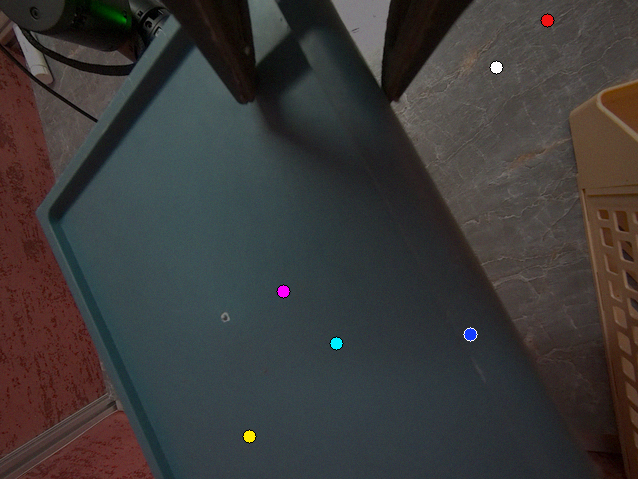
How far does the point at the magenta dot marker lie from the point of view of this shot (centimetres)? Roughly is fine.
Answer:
Around 10 centimetres.
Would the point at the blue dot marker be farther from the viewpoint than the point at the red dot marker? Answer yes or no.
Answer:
No
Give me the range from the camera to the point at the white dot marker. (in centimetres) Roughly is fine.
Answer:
25 centimetres.
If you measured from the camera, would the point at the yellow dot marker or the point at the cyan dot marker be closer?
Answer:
Closer: the point at the cyan dot marker
